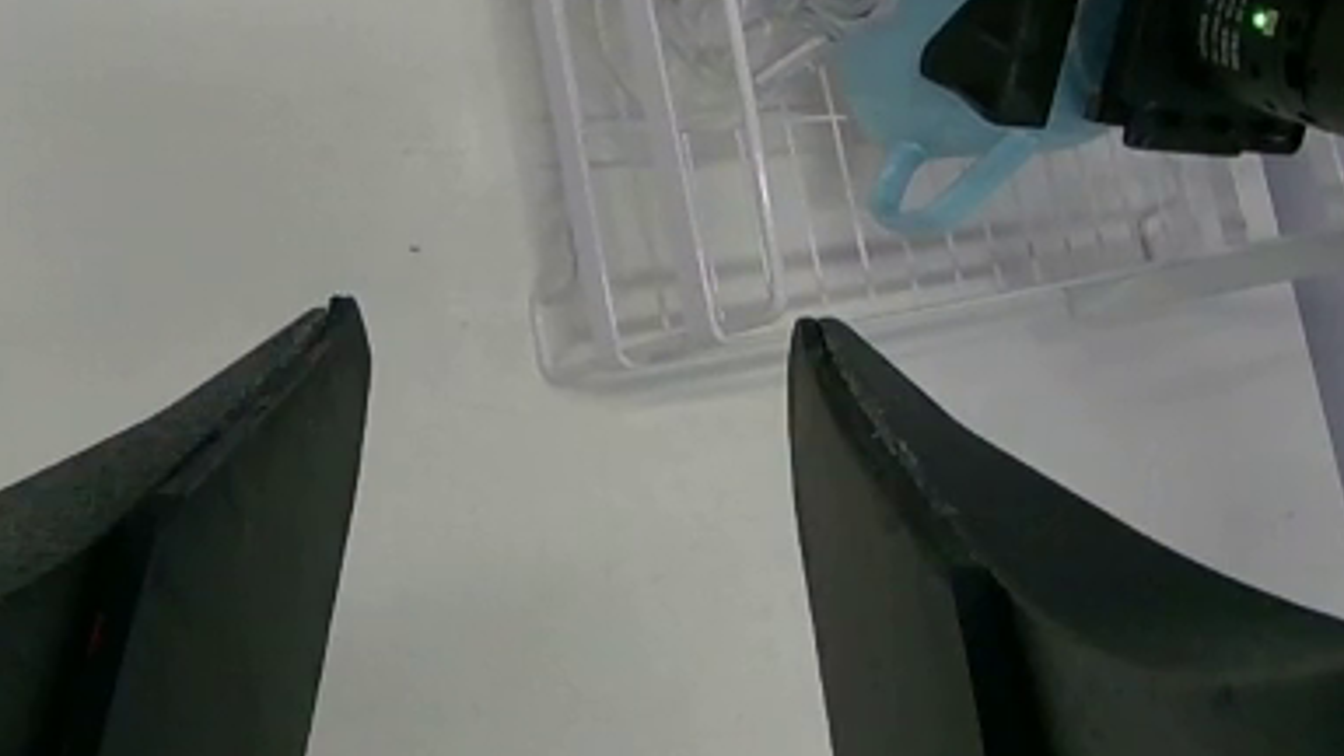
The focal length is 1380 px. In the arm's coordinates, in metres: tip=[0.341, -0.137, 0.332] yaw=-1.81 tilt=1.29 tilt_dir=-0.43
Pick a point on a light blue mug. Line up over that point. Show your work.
Light blue mug: at (901, 110)
Spot straight below the gripper: (4, 546)
Offset right in the image ≈ 0.289 m
Offset up in the image ≈ 0.181 m
Image right, in the arm's axes = (cos(yaw), sin(yaw)) = (cos(-1.81), sin(-1.81)) = (-0.237, -0.972)
Image up, in the arm's axes = (-sin(yaw), cos(yaw)) = (0.972, -0.237)
Move = offset right × image right + offset up × image up = 0.289 × (-0.237, -0.972) + 0.181 × (0.972, -0.237) = (0.107, -0.324) m
New position = tip + move = (0.341, -0.137) + (0.107, -0.324) = (0.448, -0.461) m
Distance to move = √(0.107² + (-0.324)²) = 0.341 m
Lined up to begin with (within 0.02 m)? 0.341 ≥ 0.02, so no
